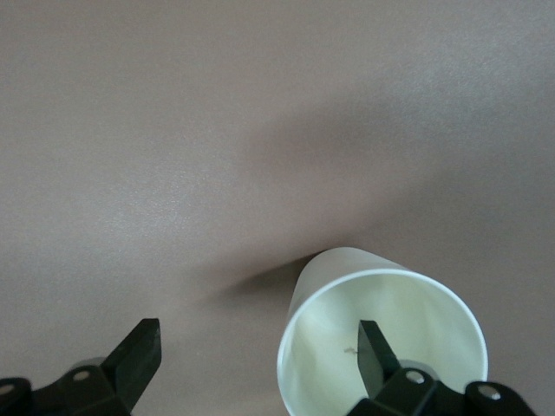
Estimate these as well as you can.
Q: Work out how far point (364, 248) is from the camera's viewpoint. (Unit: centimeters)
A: It's roughly 20.2 centimeters from the lens.
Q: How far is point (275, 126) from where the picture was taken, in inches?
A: 7.7 inches or so.
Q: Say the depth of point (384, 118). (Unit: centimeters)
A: Approximately 19.4 centimeters.
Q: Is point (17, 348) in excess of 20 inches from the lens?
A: no
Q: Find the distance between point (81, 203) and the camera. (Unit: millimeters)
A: That's 201 millimeters.
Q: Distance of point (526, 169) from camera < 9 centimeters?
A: no
